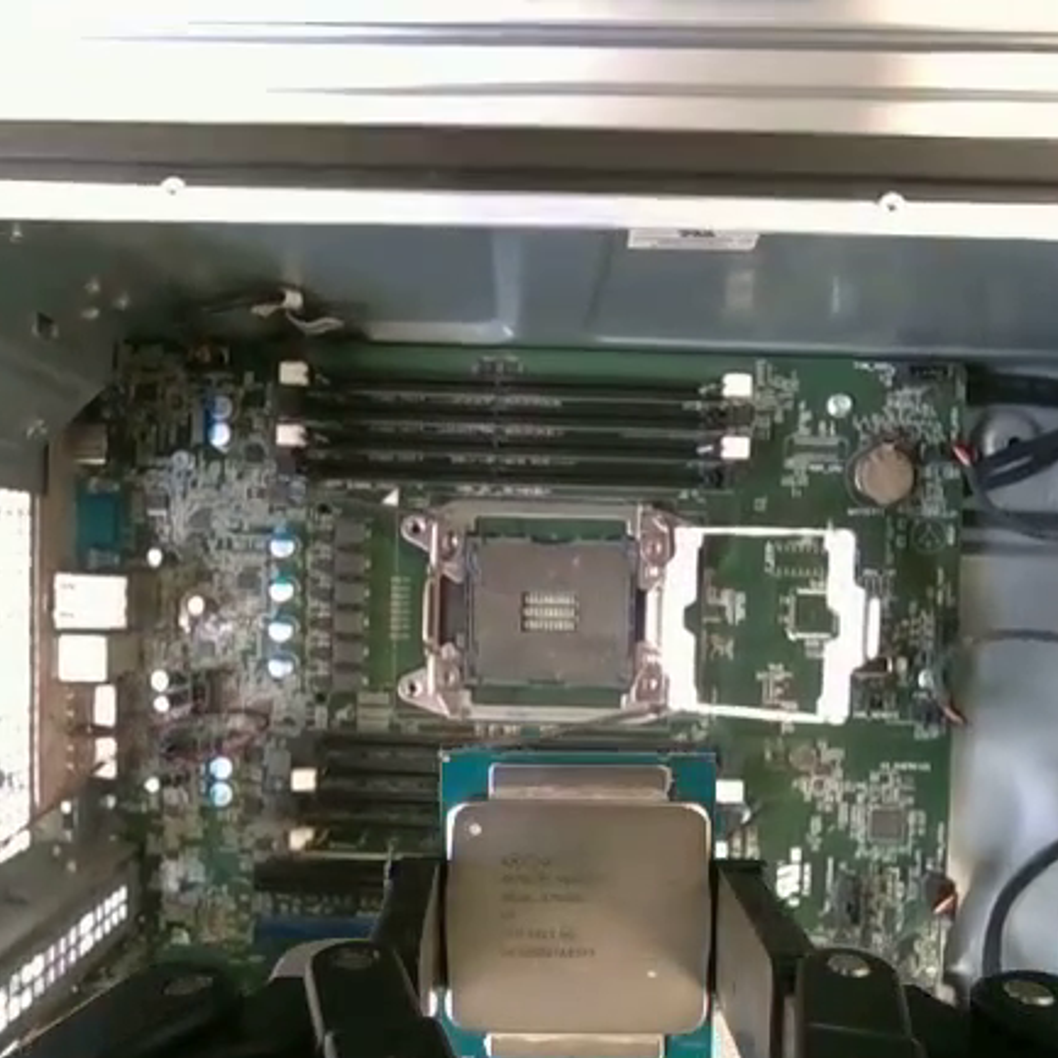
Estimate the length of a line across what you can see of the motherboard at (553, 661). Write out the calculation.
Actual size ≈ 27.9 cm
Edges: (142, 660), (936, 663)
Size in pixels = √((936 - 142)² + (663 - 660)²) = 794 px
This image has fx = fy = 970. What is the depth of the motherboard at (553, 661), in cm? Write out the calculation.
Depth = focal length · actual size / size in pixels = 970 · 27.9 / 794 = 34.1 cm
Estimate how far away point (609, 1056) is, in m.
0.159
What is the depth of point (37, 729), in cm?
30.5
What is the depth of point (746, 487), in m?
0.336
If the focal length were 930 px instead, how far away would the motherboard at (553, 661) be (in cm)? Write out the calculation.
Depth = focal length · actual size / size in pixels = 930 · 27.9 / 794 = 32.7 cm
